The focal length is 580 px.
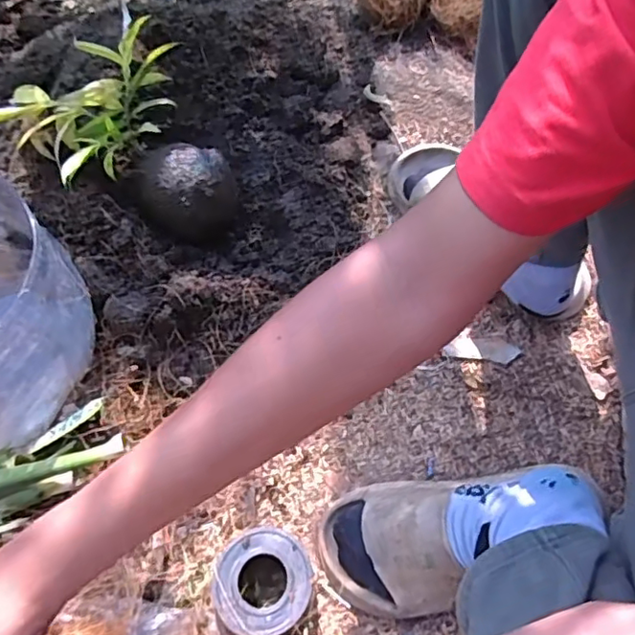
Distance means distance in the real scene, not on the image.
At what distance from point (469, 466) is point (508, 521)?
0.449ft

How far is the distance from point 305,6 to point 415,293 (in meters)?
0.682

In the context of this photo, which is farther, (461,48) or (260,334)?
(461,48)

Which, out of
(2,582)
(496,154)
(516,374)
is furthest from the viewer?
(516,374)

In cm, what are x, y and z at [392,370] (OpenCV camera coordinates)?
(4.4, 3.0, 34.1)

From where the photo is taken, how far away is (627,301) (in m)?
0.418

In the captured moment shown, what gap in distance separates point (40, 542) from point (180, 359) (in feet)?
0.962

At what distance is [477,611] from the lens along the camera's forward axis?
39.5 cm

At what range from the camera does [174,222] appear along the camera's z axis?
62.2 cm

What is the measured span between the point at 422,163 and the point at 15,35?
0.608 m

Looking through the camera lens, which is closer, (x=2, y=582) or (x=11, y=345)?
(x=2, y=582)

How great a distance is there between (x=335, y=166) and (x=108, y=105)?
253 millimetres

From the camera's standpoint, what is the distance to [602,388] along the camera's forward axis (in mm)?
617

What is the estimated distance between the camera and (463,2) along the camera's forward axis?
0.701 meters

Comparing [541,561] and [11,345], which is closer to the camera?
[541,561]

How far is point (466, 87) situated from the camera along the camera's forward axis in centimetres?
71.3

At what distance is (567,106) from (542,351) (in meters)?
0.414

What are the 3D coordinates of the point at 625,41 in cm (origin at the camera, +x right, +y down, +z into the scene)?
(13.1, -11.7, 22.9)

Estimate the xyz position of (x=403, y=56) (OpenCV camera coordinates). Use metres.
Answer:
(0.114, -0.345, 0.734)

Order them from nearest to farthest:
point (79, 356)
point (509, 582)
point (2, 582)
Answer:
point (2, 582), point (509, 582), point (79, 356)

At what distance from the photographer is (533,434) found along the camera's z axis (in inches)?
23.81

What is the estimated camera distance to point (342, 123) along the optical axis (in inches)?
27.49

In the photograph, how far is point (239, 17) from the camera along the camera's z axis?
72.6cm
